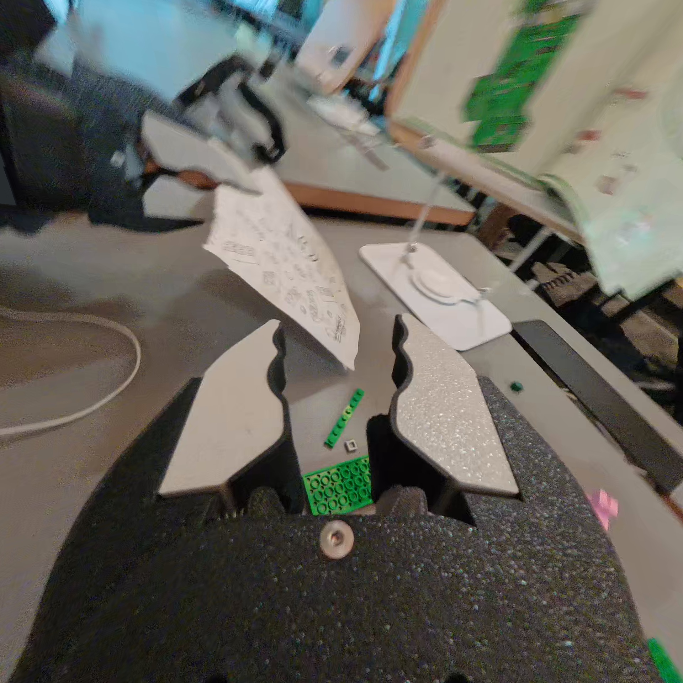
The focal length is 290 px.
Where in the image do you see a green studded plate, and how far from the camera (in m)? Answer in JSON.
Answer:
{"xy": [340, 484], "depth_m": 0.208}

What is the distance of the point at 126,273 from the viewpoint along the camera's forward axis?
0.922 ft

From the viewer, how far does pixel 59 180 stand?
0.12m

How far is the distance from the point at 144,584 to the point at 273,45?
272.63 inches

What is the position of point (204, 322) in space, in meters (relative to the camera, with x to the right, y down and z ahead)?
(-0.130, -0.018, 0.271)

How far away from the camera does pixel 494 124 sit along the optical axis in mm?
306

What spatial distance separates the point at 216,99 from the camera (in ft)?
1.29

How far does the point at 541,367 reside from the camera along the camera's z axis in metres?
0.41

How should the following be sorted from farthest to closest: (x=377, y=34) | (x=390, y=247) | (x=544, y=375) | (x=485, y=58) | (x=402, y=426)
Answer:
(x=377, y=34)
(x=390, y=247)
(x=544, y=375)
(x=485, y=58)
(x=402, y=426)

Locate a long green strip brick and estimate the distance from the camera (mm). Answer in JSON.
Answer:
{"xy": [345, 417], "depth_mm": 245}

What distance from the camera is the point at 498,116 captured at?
303 millimetres

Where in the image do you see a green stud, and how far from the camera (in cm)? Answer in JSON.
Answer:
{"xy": [516, 386], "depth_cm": 34.2}

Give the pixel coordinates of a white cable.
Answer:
(117, 393)

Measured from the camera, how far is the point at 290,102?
80.6 centimetres

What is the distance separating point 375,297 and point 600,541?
0.35 m

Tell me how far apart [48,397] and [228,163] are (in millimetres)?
207

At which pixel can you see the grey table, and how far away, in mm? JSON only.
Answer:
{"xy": [166, 295], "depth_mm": 278}

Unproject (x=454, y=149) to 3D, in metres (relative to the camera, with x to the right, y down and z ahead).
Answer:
(0.126, -0.214, 0.321)

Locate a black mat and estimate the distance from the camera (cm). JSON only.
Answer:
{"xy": [591, 388], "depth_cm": 40.1}

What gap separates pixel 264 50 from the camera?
1.44 m

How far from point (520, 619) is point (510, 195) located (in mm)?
377

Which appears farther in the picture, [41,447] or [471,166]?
[471,166]

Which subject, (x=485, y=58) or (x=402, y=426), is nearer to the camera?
(x=402, y=426)
